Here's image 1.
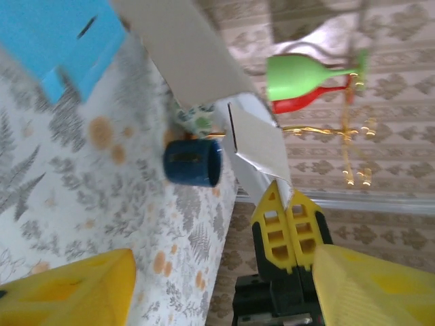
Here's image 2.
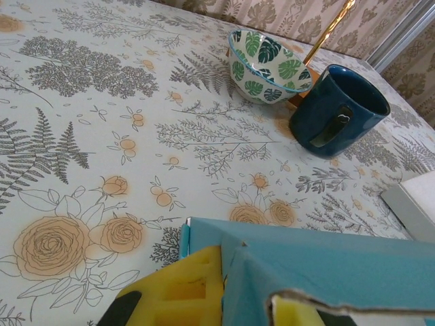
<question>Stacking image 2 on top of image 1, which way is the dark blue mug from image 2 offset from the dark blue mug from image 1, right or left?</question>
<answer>Right.</answer>
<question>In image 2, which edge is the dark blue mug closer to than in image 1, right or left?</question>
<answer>Right.</answer>
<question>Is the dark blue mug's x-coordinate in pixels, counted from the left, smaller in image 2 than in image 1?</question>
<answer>No.</answer>
